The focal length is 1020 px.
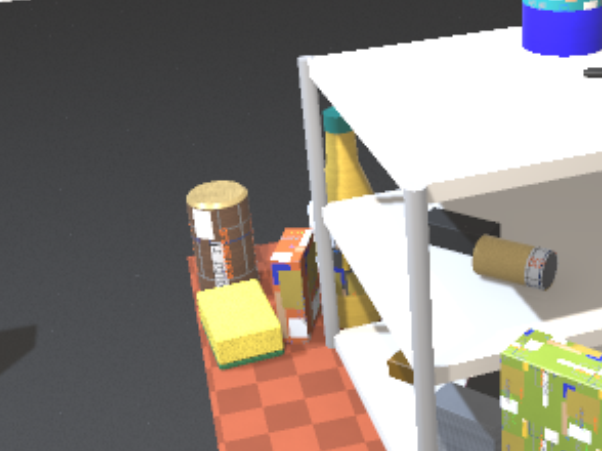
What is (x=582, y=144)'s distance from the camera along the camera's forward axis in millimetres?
687

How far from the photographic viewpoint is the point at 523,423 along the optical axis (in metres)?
0.682

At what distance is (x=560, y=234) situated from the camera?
876 mm

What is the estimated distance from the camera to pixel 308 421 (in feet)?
3.081

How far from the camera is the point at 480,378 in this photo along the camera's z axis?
0.930 meters

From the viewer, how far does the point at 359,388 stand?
3.143 feet

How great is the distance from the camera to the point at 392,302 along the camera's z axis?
0.804m
